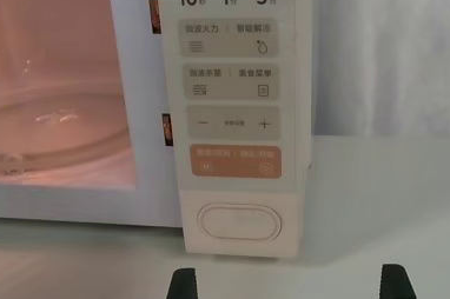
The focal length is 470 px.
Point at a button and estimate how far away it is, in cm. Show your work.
Pixel: (239, 224)
Endpoints: (197, 220), (280, 224)
Apparent size = √((280 − 197)² + (224 − 220)²) = 83 px
True size ≈ 5.7 cm
Depth = focal length × true size / apparent size = 470 × 5.7 / 83 = 32.3 cm
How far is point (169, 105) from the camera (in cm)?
28.8
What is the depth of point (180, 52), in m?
0.274
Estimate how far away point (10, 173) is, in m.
0.374
